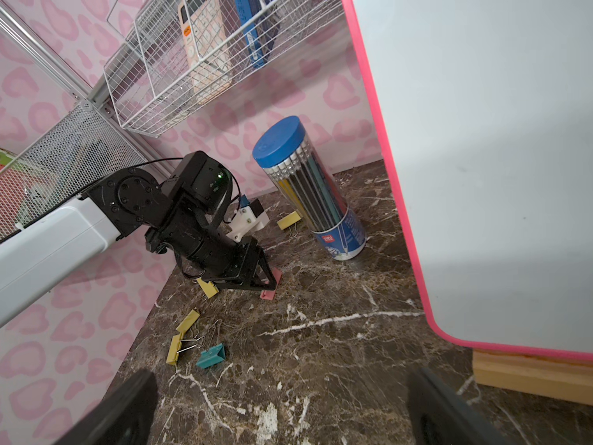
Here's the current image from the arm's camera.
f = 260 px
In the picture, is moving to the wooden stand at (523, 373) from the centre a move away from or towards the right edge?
towards
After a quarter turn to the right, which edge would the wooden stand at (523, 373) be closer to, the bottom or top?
bottom
